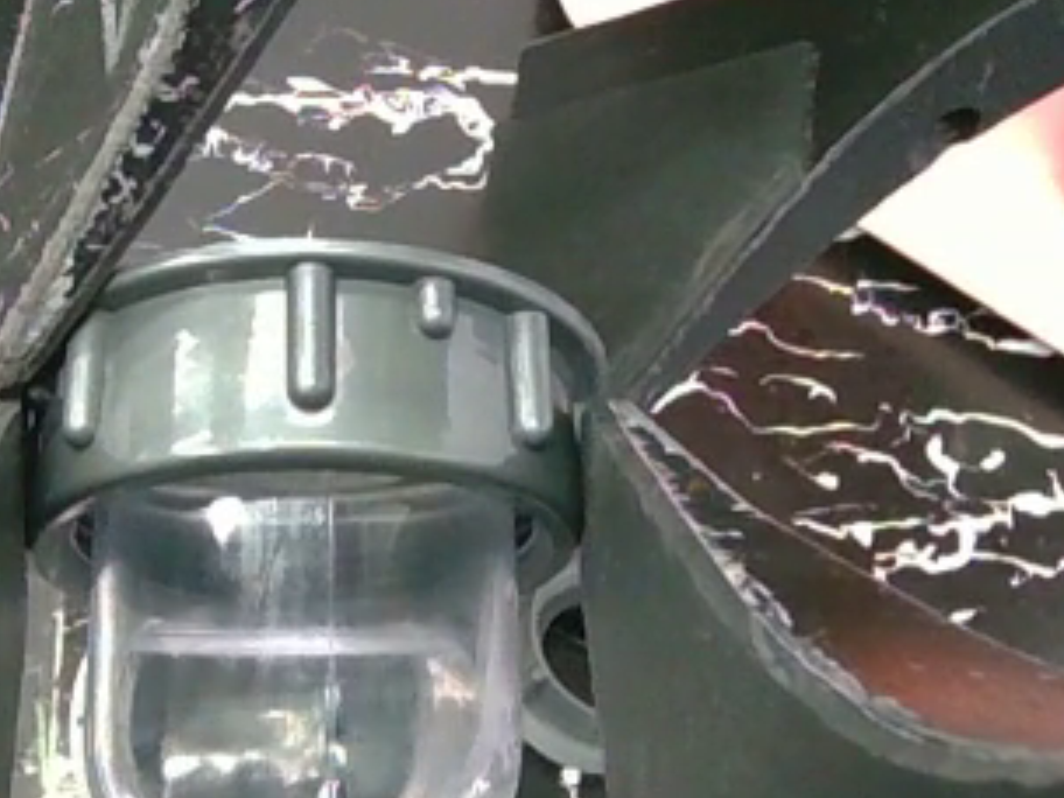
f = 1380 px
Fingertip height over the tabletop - 10.1 inches
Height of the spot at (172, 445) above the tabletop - 10.8 inches
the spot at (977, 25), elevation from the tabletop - 11.6 inches
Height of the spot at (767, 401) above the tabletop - 0.0 inches
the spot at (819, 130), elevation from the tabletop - 10.9 inches
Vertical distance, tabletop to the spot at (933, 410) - 0.0 inches
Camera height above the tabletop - 15.0 inches
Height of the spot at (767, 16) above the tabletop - 10.9 inches
